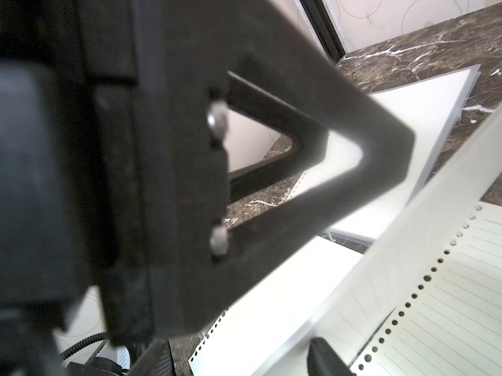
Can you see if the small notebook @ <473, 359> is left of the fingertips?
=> no
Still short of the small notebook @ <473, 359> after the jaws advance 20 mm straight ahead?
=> yes
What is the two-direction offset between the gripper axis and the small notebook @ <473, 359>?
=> 169 mm to the right, 78 mm down
